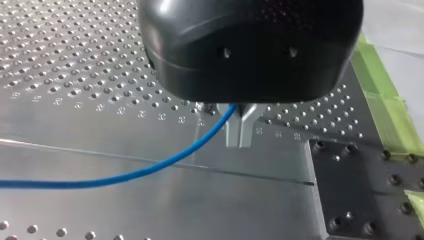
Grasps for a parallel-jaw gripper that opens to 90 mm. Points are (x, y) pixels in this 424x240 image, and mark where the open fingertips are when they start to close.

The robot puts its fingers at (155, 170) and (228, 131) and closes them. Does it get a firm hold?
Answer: Yes

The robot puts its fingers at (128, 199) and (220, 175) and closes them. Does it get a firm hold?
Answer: No

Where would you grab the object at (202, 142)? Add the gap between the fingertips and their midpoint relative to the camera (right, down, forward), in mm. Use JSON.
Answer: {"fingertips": [[168, 160], [225, 133]], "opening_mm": 64, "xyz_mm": [-15, 16, 277]}

